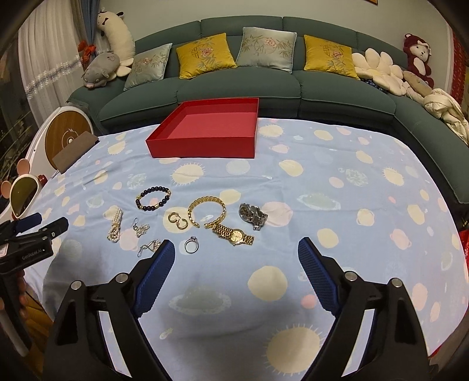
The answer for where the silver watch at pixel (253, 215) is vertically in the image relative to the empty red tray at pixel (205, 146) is down.
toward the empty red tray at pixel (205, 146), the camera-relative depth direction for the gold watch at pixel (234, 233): farther
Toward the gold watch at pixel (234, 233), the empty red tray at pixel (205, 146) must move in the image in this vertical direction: down.
